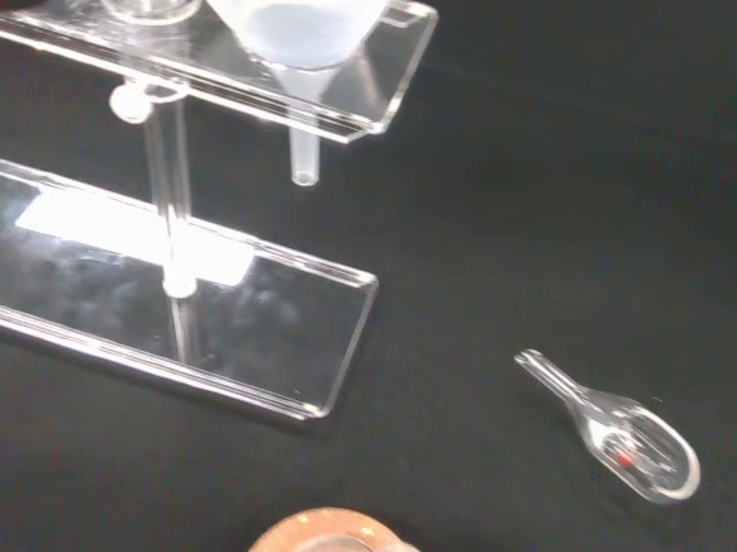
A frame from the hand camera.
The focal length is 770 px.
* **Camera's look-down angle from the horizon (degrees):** 52°
